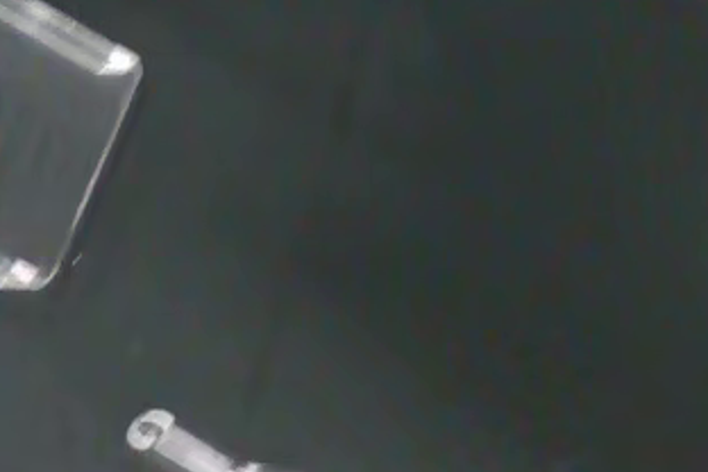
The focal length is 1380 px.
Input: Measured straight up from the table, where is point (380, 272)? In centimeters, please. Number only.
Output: 0.0
